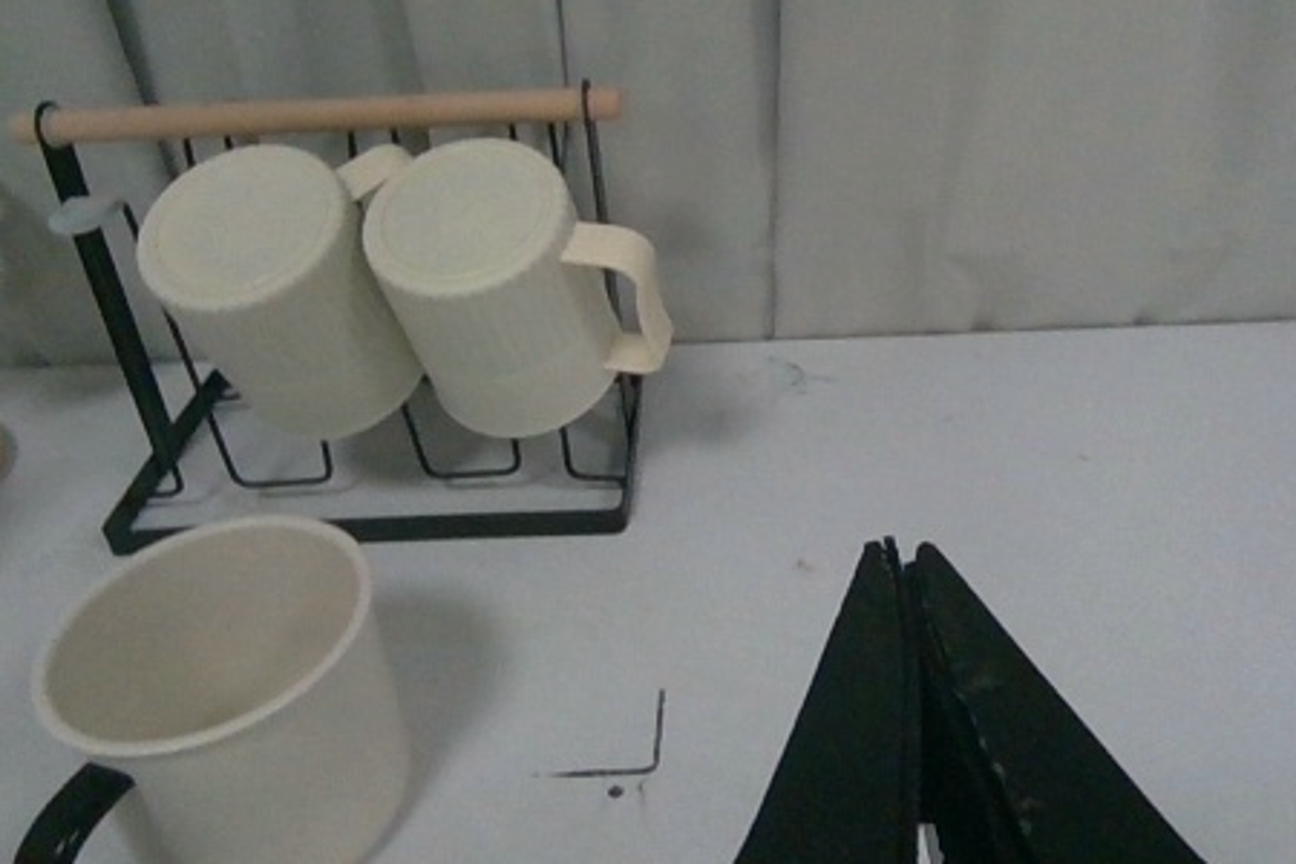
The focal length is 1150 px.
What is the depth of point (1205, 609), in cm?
44.6
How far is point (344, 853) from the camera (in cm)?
35.1
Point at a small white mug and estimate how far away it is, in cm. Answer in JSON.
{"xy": [252, 257], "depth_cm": 39.4}
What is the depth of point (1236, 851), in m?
0.358
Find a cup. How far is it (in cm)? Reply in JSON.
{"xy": [220, 684], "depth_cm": 38.1}
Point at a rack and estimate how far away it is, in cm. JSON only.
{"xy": [84, 220], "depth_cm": 40.3}
